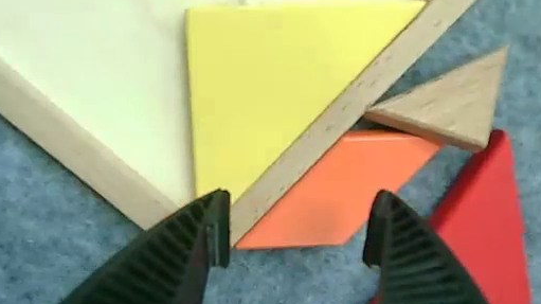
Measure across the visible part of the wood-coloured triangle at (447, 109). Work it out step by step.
Physical size ≈ 2.2 cm
Edges: (434, 80), (465, 148)
Size in pixels = sqrt((465 - 434)^2 + (148 - 80)^2) = 75 px
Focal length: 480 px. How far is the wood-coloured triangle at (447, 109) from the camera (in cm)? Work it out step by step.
Distance = focal length * physical size / size in pixels = 480 * 2.2 / 75 = 14.1 cm
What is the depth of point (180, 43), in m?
0.139
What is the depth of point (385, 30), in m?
0.137
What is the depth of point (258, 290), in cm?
15.8
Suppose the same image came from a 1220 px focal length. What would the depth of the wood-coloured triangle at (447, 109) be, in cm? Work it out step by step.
Distance = focal length * physical size / size in pixels = 1220 * 2.2 / 75 = 35.8 cm
